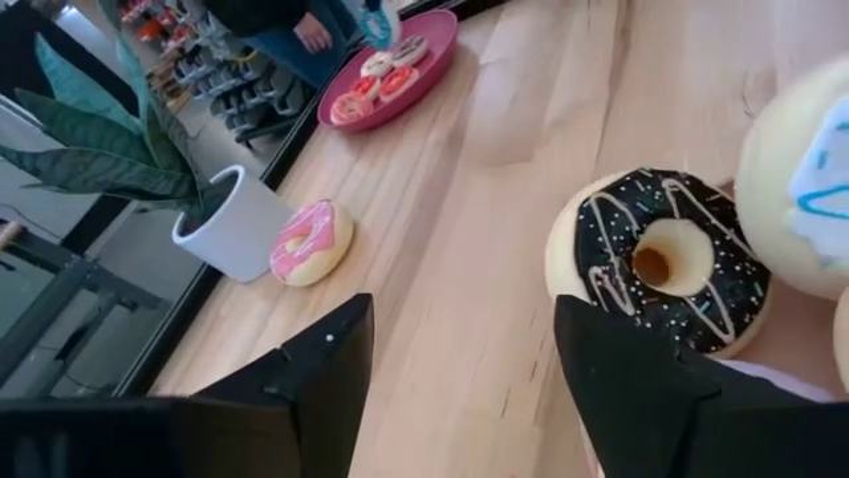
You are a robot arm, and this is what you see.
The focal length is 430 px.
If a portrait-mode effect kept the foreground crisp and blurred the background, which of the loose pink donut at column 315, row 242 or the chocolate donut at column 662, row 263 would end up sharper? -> the chocolate donut
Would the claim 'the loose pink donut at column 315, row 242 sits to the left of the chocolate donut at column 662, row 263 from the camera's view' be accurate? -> yes
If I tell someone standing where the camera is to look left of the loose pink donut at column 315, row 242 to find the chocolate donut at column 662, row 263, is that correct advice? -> no
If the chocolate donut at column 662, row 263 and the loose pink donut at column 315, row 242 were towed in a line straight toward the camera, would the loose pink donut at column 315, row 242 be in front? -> no
